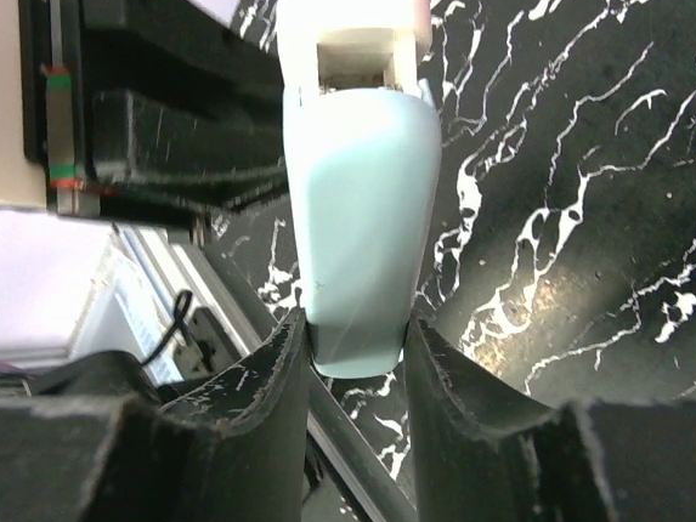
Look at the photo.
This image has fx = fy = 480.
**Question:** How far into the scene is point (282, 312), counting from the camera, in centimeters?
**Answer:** 38.8 centimeters

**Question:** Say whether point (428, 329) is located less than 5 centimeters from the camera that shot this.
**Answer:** no

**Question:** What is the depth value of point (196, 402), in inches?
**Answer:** 3.0 inches

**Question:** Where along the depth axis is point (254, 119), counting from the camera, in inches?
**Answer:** 7.4 inches

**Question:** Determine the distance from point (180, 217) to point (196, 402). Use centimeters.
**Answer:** 12.7 centimeters

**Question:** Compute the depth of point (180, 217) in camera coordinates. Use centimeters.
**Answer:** 18.9 centimeters

